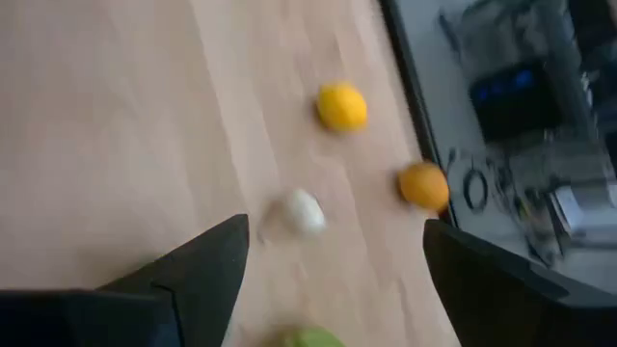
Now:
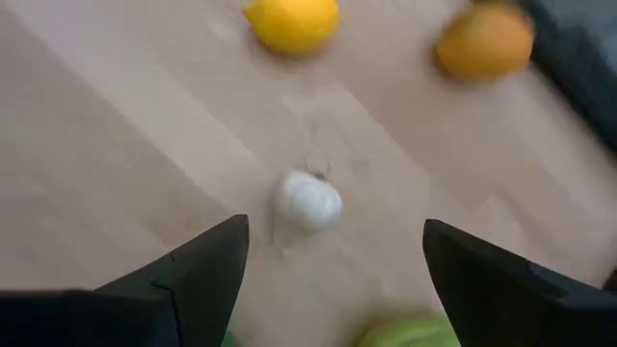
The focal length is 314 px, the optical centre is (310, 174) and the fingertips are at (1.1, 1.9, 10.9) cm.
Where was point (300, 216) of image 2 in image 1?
[301, 217]
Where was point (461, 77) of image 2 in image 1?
[408, 200]
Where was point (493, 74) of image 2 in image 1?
[422, 206]
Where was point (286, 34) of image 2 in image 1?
[337, 114]
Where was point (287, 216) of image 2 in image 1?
[292, 213]
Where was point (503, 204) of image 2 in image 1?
[399, 295]
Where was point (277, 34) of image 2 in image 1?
[333, 111]
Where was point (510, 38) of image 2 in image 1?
[438, 188]
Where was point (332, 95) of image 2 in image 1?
[335, 163]
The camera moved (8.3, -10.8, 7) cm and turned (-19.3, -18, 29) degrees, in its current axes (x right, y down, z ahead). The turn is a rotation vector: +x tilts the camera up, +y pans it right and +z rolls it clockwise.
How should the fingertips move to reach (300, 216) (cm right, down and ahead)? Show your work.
Same point in image 1: (301, 217)
Lens distortion: small
With the camera's turn undone = (301, 217) rotated by (19.3, 18, -29) degrees = (395, 86)
Shift in y = 86 - 216 = -130 px
Pixels from centre = 86 - 174 = -88 px
Depth = (focal length * move down - pixels from centre * move ahead) / shift = (314 * (-10.8) - (-88) * 7) / (-130) = (-3391.2 - (-616)) / (-130) = -2775.2 / (-130) = 21.3 cm
Right of the camera = (x - centre x) * depth / focal length = (300 - 310) * 21.3 / 314 = -0.7 cm
Down from the camera = (y - centre y) * depth / focal length = (216 - 174) * 21.3 / 314 = 2.8 cm
Offset = (right, down, depth) - fingertips = (-0.7, 2.8, 21.3) - (1.1, 1.9, 10.9) = (-1.8, 0.9, 10.4) cm
Would closing now pinch that exact spot? no
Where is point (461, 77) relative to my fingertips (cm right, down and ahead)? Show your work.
Same point in image 1: (408, 200)
Lens distortion: small
With the camera's turn undone = (408, 200) rotated by (19.3, 18, -29) degrees = (510, -2)
Shift in y = -2 - 77 = -79 px
Pixels from centre = -2 - 174 = -176 px
Depth = (focal length * move down - pixels from centre * move ahead) / shift = (314 * (-10.8) - (-176) * 7) / (-79) = (-3391.2 - (-1232)) / (-79) = -2159.2 / (-79) = 27.3 cm
Right of the camera ~ 13.2 cm
Down from the camera ~ -8.6 cm
Offset = (right, down, depth) - fingertips = (13.2, -8.6, 27.3) - (1.1, 1.9, 10.9) = (12.1, -10.5, 16.4) cm
Would closing now pinch that exact spot? no
